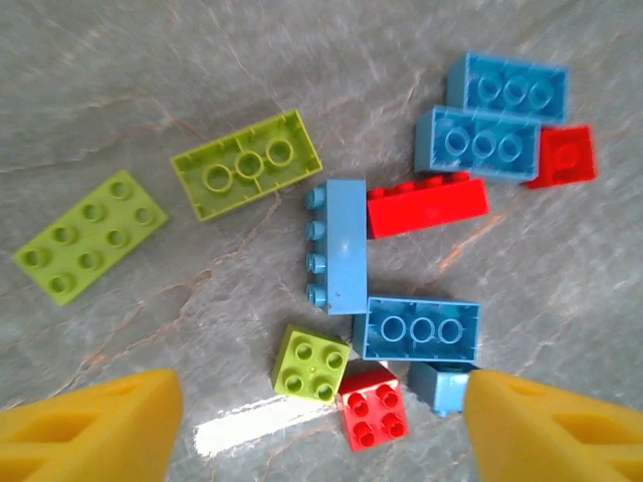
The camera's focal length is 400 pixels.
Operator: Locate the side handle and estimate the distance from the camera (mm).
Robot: Not in frame.
Operator: Looking at this photo, what's the depth of the surface at 177,18? In mm, please. Number only.
Robot: 200
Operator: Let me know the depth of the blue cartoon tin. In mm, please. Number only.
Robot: Not in frame.
Operator: Find the small lime brick and give the pixel.
Robot: 312,364
Operator: At which pixel can you see any adjoining red square, and how far away, in mm?
Robot: 373,404, 202 mm
Operator: Tell me how far into the scene the surface at 78,255 sits, measured from the camera. In mm, please. Number only.
Robot: 179
